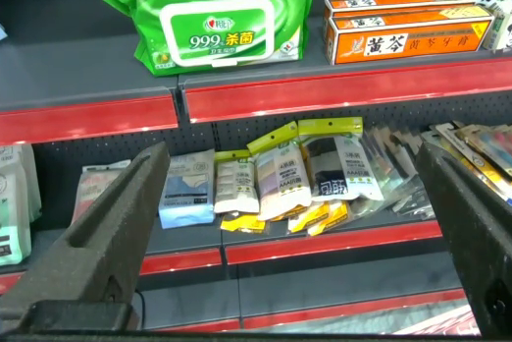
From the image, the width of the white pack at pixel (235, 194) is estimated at 3.4 inches.
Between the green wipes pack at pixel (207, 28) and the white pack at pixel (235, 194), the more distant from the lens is the white pack.
